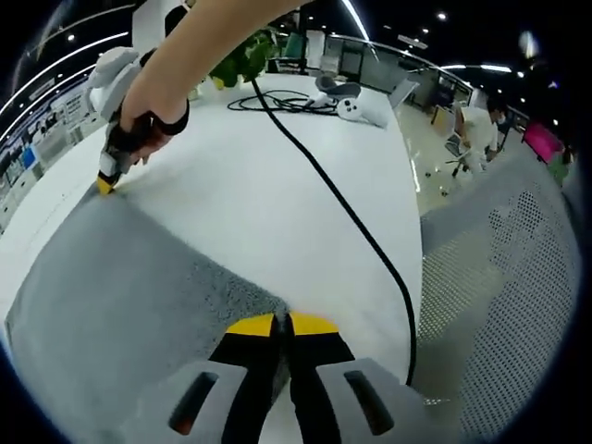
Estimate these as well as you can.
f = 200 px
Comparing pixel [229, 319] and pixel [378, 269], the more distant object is pixel [378, 269].
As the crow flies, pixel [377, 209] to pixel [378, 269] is 82 mm.
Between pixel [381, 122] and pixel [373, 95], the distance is 761 mm.
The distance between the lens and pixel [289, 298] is 137 mm.
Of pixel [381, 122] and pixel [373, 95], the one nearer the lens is pixel [381, 122].
